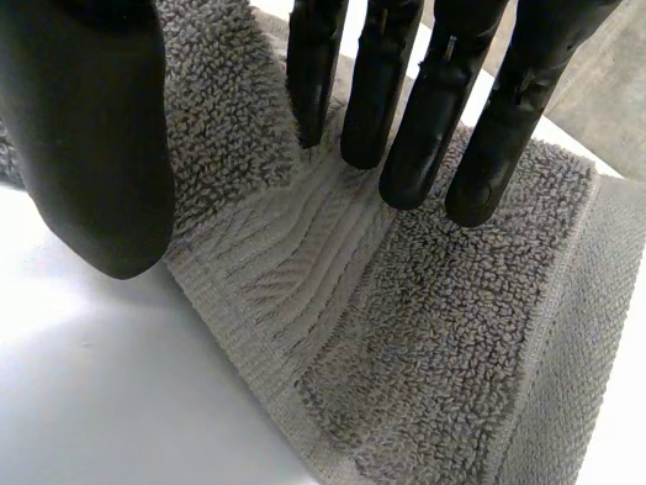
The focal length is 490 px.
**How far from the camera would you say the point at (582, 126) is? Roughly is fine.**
The photo places the point at (582, 126) at a depth of 576 millimeters.

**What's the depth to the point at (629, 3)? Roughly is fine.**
The point at (629, 3) has a depth from the camera of 528 millimeters.

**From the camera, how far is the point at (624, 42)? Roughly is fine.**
Seen from the camera, the point at (624, 42) lies at a depth of 536 millimeters.

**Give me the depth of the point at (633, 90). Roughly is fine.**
From the viewpoint of this photo, the point at (633, 90) is 538 millimeters away.

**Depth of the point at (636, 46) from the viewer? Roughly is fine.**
The camera depth at the point at (636, 46) is 529 millimeters.

